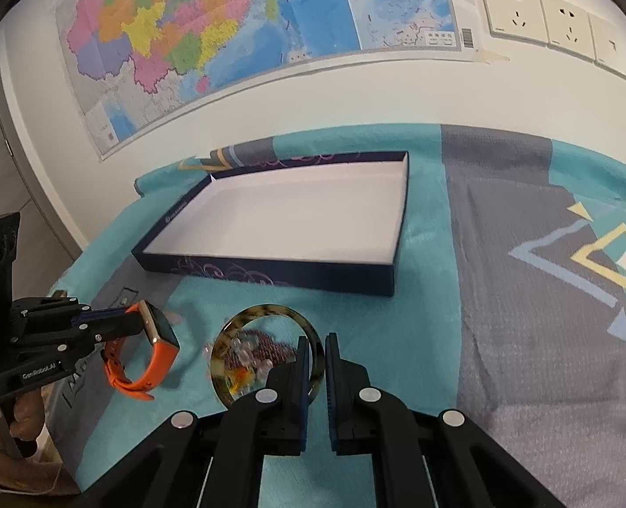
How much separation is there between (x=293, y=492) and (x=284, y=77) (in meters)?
0.464

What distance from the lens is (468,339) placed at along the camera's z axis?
138 mm

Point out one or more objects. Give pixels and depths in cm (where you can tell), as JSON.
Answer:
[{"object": "tortoiseshell bangle", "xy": [264, 312]}, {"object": "box", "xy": [278, 213], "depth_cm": 29.7}]

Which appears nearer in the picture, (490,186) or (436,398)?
(436,398)

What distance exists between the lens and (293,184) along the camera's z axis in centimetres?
34.2

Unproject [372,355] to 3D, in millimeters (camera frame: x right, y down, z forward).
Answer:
(35, 60, 150)

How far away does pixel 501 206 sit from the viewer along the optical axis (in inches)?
8.54

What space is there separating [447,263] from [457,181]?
131 mm

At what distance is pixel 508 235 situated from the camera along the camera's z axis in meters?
0.189

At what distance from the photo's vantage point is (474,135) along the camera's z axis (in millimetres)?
288

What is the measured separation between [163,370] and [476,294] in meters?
0.211

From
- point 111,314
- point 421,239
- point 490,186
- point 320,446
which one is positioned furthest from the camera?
point 490,186

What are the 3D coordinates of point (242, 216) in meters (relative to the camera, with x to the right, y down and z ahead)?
(-0.085, -0.046, 0.316)

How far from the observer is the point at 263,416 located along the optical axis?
6.4 centimetres

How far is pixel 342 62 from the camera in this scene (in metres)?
0.306

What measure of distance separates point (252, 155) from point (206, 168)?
12.1 centimetres

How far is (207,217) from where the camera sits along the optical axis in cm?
34.0

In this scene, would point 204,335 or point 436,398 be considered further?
point 204,335
